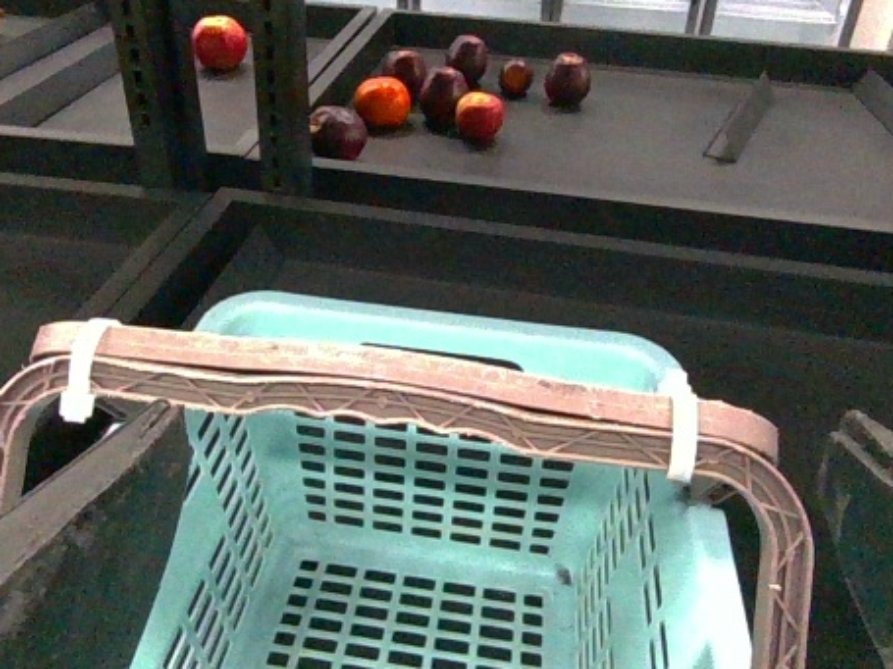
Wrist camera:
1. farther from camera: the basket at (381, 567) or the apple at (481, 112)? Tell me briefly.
The apple lies farther out.
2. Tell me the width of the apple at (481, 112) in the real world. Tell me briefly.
About 7.7 cm across.
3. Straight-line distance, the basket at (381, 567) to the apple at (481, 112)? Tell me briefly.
About 80.7 cm apart.
